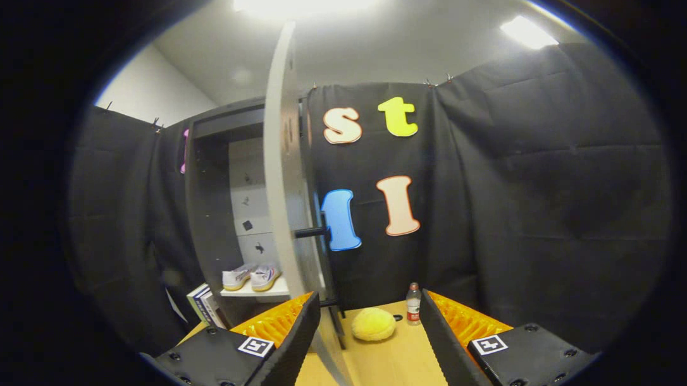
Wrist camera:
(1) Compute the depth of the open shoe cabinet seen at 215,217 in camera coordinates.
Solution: 0.640 meters
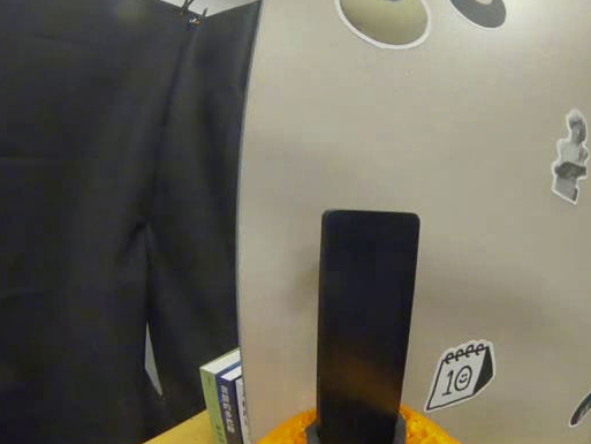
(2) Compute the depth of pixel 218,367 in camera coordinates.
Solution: 0.297 meters
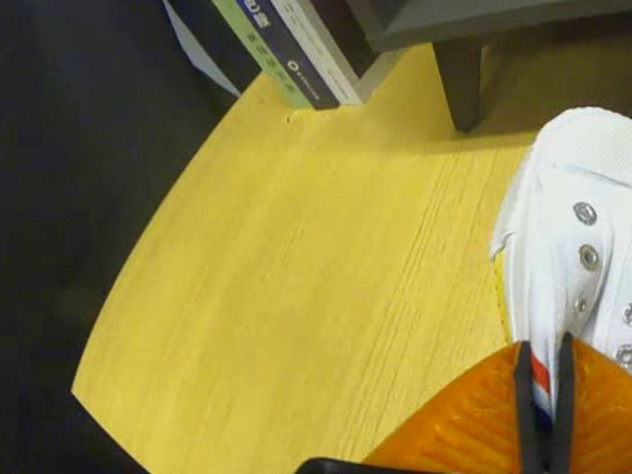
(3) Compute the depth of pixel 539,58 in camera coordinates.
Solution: 0.209 meters
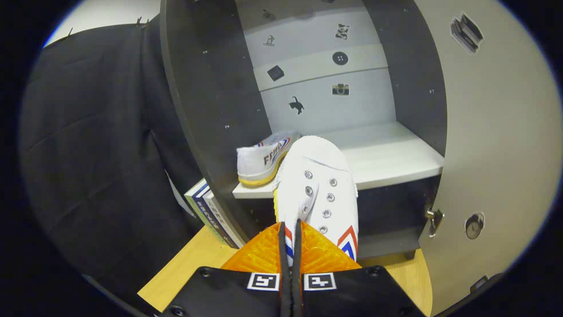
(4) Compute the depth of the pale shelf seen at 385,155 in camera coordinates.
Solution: 0.288 meters
